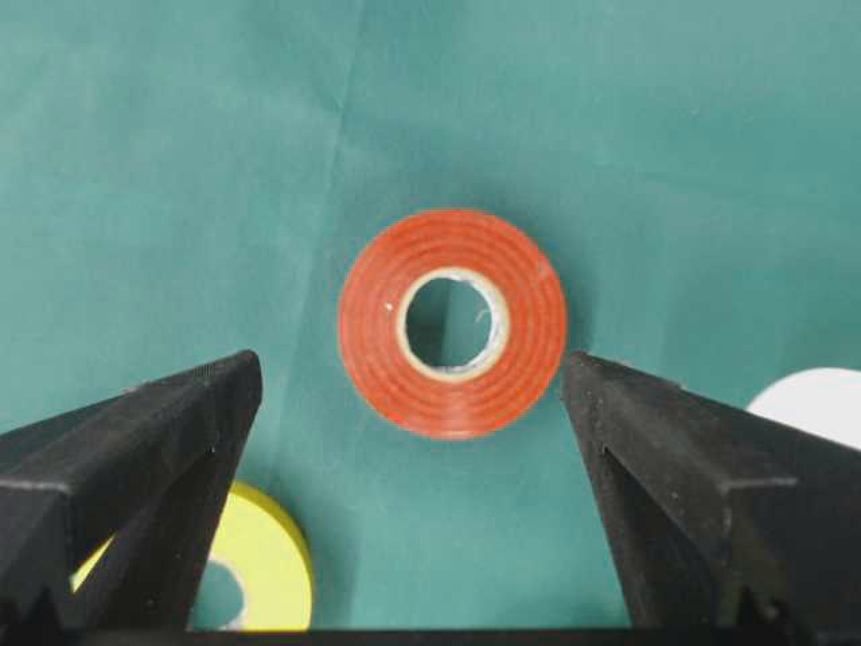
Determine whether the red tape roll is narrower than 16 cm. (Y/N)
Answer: Y
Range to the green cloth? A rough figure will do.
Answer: Approximately 28 cm
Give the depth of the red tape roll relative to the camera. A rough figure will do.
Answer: Approximately 28 cm
